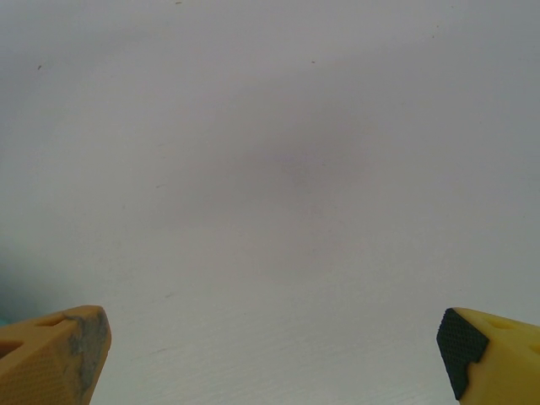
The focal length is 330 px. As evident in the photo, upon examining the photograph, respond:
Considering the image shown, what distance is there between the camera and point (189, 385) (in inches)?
8.47

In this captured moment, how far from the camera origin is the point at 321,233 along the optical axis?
23.0 centimetres

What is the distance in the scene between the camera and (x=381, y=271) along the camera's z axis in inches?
8.69

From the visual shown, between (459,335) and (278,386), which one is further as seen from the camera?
(278,386)

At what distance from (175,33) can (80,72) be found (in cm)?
8.8

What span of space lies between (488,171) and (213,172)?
197 mm

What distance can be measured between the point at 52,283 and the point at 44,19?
9.18 inches

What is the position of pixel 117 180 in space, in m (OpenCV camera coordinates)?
(-0.118, -0.016, 0.252)

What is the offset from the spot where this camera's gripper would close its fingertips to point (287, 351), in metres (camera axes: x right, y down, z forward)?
(0.009, 0.062, 0.121)

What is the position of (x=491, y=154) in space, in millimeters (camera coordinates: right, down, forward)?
(156, -34, 232)

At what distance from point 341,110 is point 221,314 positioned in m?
0.17

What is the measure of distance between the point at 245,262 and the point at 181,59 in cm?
17.4

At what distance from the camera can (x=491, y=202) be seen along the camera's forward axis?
0.737 feet

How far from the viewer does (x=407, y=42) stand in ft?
0.84

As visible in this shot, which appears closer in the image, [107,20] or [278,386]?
[278,386]

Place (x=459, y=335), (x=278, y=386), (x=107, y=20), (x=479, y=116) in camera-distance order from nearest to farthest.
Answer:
1. (x=459, y=335)
2. (x=278, y=386)
3. (x=479, y=116)
4. (x=107, y=20)

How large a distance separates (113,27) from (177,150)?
13.4 cm

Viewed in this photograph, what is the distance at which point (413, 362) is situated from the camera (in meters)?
0.21

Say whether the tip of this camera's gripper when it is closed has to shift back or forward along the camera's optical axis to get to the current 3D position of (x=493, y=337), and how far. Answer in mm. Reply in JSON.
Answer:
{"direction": "back", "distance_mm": 21}

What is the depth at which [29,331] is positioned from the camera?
76 mm

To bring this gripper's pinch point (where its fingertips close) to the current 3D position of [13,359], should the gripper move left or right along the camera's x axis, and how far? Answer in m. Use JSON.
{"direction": "left", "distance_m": 0.052}

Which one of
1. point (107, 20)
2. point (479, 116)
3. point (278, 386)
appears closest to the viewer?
point (278, 386)

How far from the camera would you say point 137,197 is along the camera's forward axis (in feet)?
0.81

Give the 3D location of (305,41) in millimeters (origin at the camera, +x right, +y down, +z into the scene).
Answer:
(27, -129, 264)

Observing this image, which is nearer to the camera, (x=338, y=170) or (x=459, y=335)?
(x=459, y=335)

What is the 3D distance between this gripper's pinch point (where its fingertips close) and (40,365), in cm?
5.6

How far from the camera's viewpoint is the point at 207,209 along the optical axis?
0.789 feet
